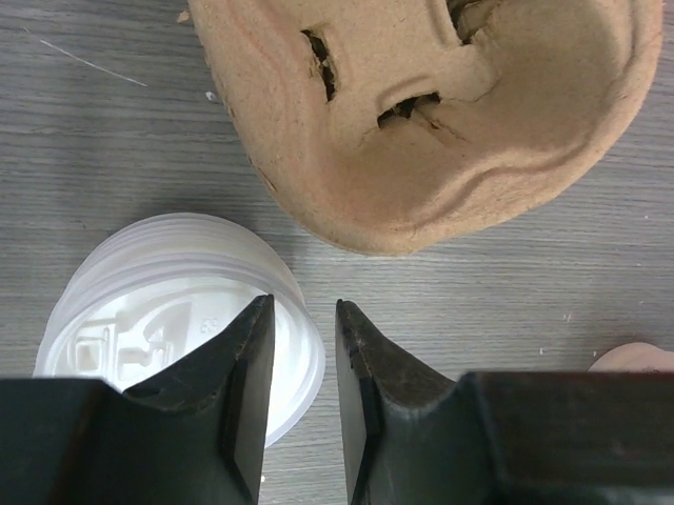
**Along the viewing direction, how far away is the spot at 52,187 in millimeters?**
around 168 mm

**Along the viewing direction, how far away is the spot at 430,288 in millimeters?**
around 221 mm

**Along the viewing direction, how far away is the spot at 165,318 in millimeters?**
around 132 mm

**Along the viewing direction, how far away is the spot at 308,463 in millimeters?**
around 238 mm

**Along the viewing direction, how far away is the spot at 25,236 in millimeters?**
around 171 mm

**Along the viewing direction, how far away is the spot at 65,57 in millimeters?**
around 156 mm

